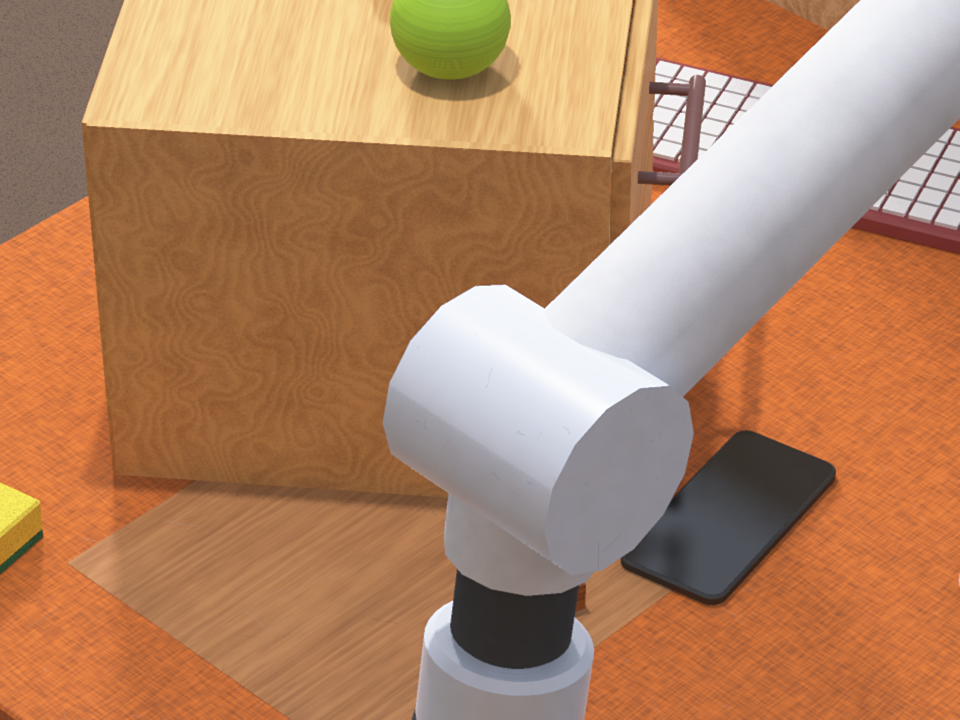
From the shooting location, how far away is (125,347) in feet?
7.207

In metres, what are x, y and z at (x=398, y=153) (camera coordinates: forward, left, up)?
(2.082, 0.048, 0.121)

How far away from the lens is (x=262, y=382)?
7.224 ft

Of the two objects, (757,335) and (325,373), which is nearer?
(325,373)

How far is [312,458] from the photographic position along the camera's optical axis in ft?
7.336

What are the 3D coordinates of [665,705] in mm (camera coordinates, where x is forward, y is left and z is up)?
(2096, -110, -204)

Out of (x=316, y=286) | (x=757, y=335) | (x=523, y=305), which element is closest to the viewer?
(x=523, y=305)

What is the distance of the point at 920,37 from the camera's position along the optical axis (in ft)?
5.661

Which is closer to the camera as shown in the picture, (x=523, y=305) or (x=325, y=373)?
(x=523, y=305)

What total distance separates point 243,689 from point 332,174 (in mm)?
311

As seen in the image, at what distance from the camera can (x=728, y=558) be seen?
218.5 cm

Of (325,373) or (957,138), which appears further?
(957,138)

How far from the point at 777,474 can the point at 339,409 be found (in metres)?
0.282

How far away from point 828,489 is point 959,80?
1.837 ft

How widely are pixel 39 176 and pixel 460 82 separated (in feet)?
5.414

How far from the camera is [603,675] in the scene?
6.942 feet

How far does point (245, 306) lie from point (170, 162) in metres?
0.112

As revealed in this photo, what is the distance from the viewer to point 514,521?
1.637 metres

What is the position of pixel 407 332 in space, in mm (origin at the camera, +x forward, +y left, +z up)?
(2165, 44, 17)

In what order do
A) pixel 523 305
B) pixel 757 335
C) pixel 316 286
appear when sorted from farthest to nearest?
pixel 757 335 > pixel 316 286 > pixel 523 305

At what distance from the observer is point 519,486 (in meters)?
1.622

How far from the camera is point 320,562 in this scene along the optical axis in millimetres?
2196

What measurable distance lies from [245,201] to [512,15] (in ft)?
0.694
